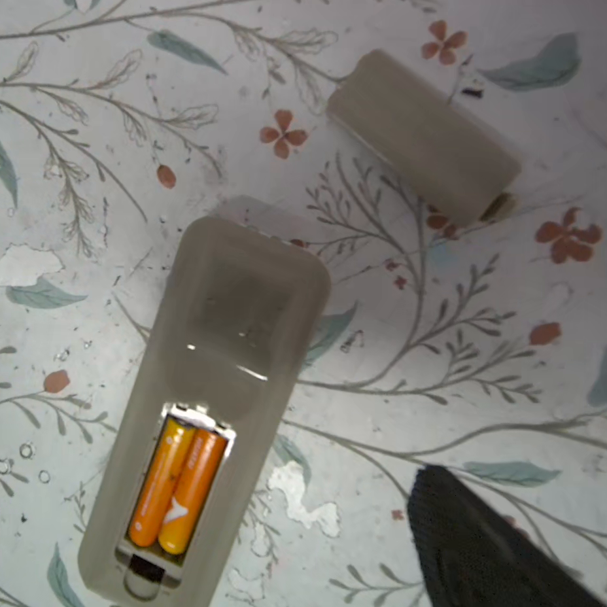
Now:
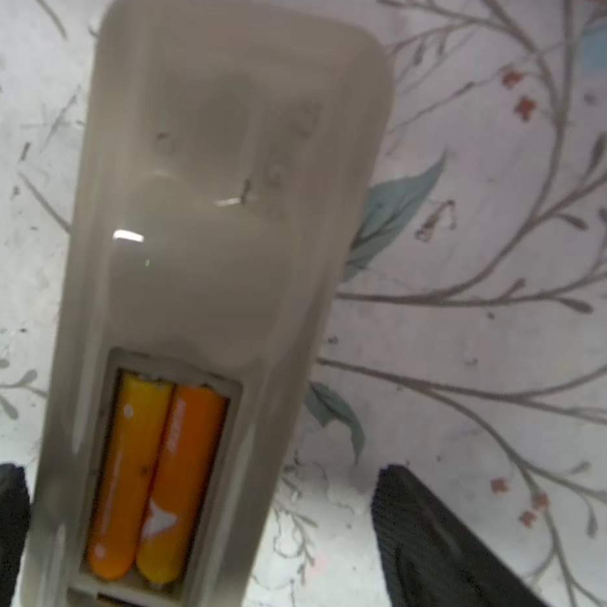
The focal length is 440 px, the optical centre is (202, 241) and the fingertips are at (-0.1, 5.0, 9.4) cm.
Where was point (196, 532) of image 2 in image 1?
[197, 523]
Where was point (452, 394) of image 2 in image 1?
[365, 449]
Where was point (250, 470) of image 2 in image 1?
[234, 484]
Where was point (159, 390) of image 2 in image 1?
[188, 430]
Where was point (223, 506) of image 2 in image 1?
[217, 506]
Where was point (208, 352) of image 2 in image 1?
[220, 411]
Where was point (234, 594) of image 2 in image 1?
[215, 569]
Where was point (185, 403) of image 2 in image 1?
[201, 440]
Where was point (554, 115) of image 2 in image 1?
[416, 288]
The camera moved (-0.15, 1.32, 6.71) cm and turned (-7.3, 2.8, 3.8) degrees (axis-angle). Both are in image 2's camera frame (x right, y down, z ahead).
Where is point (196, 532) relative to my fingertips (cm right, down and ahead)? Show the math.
In image 1: (197, 523)
Lens distortion: small, but non-square pixels can throw off triangulation
Estimated depth ≈ 8.6 cm
Right of the camera ≈ -0.1 cm
Down from the camera ≈ 5.3 cm
From the fingertips = (right, down, depth) - fingertips = (-0.1, 5.3, 8.6) - (-0.1, 5.0, 9.4) = (0.0, 0.3, -0.8) cm
Between the fingers? yes
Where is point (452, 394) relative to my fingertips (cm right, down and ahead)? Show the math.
In image 1: (365, 449)
Lens distortion: small
With the camera's turn undone = (365, 449) rotated by (7.3, -2.8, -3.8) degrees = (345, 372)
Parallax in x = 345 - 452 = -107 px
Pixels from centre = 345 - 202 = 143 px
Depth = (focal length · move right - pixels from centre · move ahead) / parallax = (440 · (-0.15) - 143 · 6.71) / (-107) = (-66 - 959.53) / (-107) = -1025.53 / (-107) = 9.6 cm
Right of the camera ≈ 5.5 cm
Down from the camera ≈ 3.1 cm
From the fingertips = (right, down, depth) - fingertips = (5.5, 3.1, 9.6) - (-0.1, 5.0, 9.4) = (5.6, -1.9, 0.2) cm
Between the fingers? no
